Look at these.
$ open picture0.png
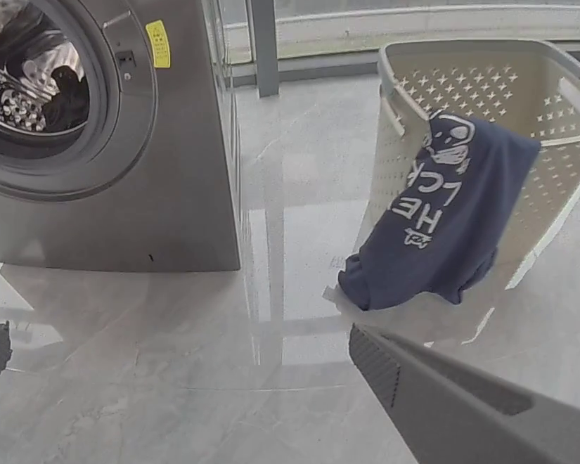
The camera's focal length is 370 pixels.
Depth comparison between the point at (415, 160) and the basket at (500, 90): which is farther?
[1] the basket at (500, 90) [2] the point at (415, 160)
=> 1
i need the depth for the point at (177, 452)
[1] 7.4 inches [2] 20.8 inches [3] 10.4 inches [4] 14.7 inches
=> 2
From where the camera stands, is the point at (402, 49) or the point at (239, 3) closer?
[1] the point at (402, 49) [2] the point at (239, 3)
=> 1
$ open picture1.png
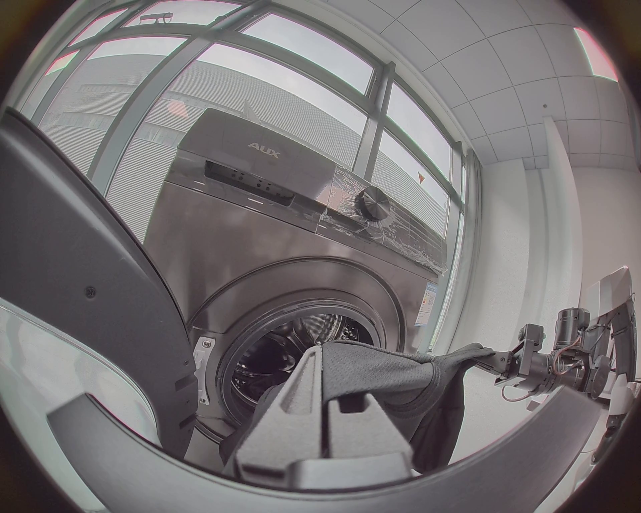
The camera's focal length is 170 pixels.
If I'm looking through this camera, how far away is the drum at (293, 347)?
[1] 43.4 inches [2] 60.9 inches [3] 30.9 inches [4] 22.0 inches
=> 4
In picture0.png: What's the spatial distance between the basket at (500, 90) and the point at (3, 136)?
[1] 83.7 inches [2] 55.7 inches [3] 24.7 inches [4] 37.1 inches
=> 4
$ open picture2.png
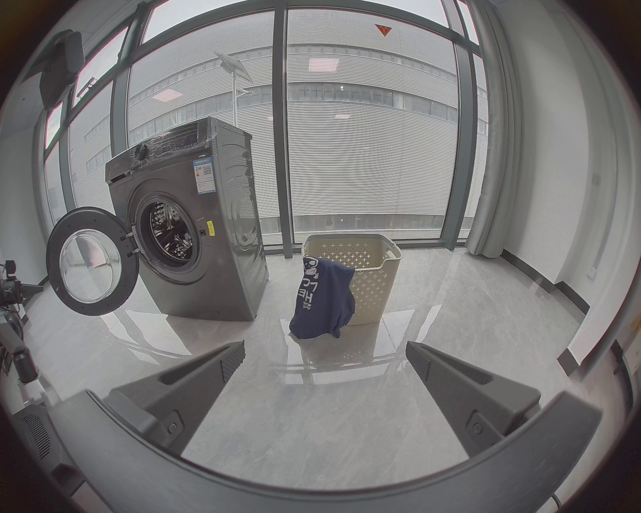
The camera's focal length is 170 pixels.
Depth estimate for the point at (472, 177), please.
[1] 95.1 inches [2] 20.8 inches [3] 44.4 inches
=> 3
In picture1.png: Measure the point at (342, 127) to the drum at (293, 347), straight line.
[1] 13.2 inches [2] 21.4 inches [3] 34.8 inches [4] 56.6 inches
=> 4
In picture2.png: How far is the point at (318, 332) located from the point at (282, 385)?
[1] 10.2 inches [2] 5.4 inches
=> 1
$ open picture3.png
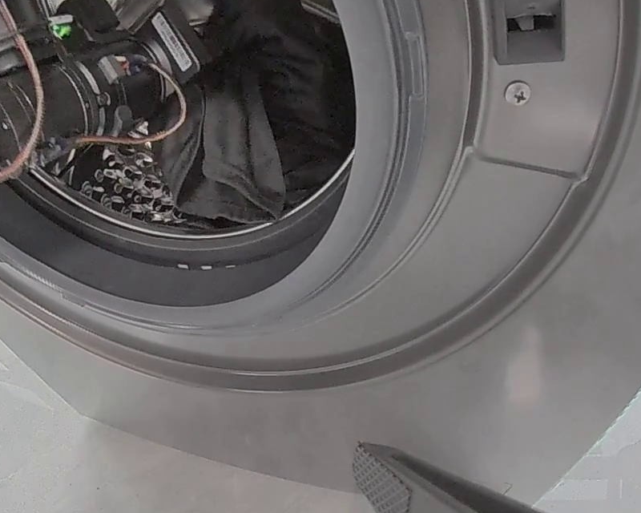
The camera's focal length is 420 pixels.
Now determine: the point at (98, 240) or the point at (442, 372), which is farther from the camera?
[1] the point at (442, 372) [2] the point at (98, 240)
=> 2
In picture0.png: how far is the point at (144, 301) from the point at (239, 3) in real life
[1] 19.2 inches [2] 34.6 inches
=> 2
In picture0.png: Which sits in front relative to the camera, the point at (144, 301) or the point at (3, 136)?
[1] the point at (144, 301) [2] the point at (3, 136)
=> 2
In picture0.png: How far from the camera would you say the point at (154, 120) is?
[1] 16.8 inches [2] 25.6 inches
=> 1
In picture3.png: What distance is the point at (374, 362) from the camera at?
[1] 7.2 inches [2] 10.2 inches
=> 2
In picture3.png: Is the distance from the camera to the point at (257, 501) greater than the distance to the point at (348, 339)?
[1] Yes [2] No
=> 1
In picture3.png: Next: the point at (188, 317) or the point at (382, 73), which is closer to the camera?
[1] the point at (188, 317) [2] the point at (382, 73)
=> 2
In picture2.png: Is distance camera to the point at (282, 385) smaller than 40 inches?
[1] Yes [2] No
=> 1
